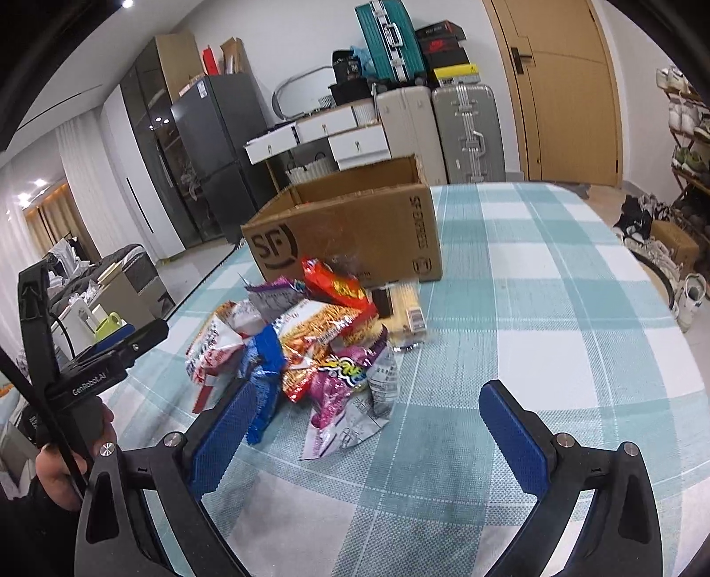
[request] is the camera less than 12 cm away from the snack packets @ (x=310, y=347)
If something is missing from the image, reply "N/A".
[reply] no
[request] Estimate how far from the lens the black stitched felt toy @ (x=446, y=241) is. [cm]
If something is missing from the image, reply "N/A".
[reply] N/A
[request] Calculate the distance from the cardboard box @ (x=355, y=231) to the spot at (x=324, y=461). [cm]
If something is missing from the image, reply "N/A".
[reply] 19.7 cm
